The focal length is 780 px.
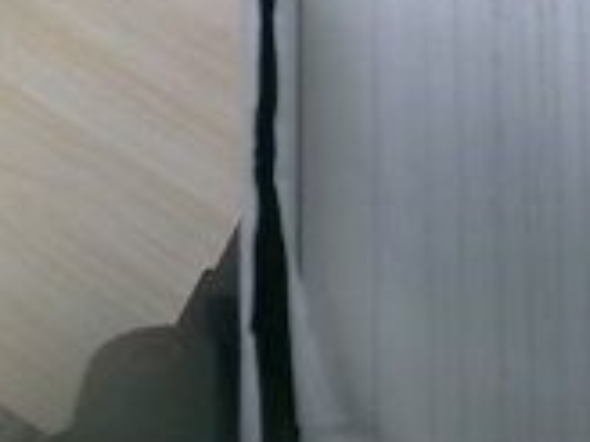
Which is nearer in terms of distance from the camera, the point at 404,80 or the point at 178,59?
the point at 404,80

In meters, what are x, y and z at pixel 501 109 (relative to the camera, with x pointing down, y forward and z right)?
(-0.009, 0.063, 0.017)

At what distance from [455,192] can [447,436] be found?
2.1cm

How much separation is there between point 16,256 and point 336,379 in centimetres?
26.9

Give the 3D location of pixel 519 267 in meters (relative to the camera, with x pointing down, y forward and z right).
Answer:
(0.004, 0.063, 0.019)

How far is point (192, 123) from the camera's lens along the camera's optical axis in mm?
294

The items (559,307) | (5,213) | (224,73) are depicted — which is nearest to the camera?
(559,307)

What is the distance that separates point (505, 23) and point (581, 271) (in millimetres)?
21

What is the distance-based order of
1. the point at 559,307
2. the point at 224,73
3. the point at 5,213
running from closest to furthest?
the point at 559,307, the point at 224,73, the point at 5,213

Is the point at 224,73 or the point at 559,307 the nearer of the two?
the point at 559,307

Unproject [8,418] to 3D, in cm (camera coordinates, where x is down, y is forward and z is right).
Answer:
(9.4, 40.5, -13.5)

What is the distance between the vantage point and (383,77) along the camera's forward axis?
6.5 cm

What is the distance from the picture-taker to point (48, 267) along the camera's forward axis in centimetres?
31.1

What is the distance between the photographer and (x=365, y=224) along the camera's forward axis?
66 millimetres

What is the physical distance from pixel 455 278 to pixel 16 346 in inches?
11.08

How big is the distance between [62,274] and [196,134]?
0.07 meters

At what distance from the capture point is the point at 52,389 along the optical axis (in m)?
0.32

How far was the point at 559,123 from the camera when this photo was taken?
0.203ft

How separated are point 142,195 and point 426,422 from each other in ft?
0.81

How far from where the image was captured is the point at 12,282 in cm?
31.5

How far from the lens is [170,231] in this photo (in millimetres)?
299

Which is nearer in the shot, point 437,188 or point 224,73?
point 437,188

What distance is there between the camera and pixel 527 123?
0.205ft
